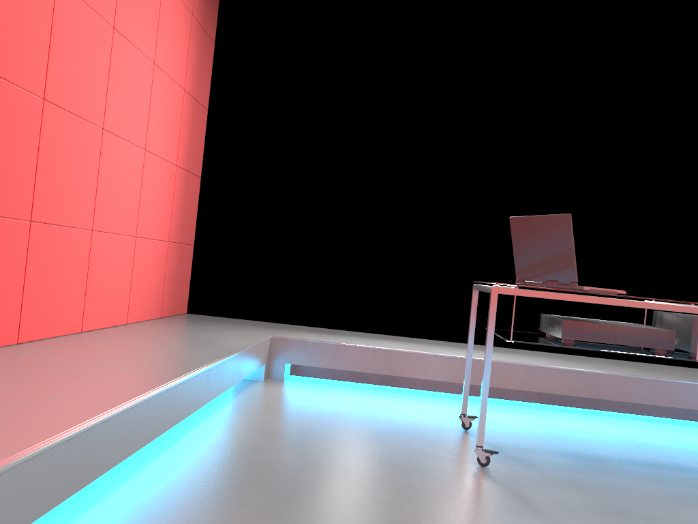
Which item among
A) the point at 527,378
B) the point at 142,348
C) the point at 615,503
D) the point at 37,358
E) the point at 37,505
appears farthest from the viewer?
the point at 527,378

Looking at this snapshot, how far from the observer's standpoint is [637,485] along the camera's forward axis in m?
2.23

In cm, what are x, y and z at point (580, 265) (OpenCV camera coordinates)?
(162, 2, 422)

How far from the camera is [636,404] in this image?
3.60 meters

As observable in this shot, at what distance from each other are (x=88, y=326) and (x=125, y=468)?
1320mm

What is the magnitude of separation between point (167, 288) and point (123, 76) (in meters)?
1.44

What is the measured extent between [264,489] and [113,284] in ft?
5.97

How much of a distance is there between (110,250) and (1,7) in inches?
51.6

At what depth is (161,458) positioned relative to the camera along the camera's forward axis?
200 cm

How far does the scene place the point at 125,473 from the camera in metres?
1.84

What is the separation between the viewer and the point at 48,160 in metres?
2.53

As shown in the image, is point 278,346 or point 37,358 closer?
point 37,358

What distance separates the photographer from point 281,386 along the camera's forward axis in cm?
338

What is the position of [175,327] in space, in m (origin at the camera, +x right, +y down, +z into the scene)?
(-1.01, 0.38, 3.51)

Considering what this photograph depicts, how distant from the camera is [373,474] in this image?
205 centimetres

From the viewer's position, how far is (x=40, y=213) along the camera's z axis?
251 centimetres

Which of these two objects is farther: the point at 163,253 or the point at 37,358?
the point at 163,253

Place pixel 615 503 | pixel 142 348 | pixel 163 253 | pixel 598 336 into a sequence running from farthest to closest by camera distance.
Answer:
pixel 163 253 → pixel 142 348 → pixel 598 336 → pixel 615 503

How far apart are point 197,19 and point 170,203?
50.0 inches

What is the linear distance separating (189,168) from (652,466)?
326 cm

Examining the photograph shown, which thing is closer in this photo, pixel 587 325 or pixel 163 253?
pixel 587 325

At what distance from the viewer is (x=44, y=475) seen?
1268mm

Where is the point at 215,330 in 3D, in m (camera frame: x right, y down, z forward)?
(-0.79, 0.40, 3.57)
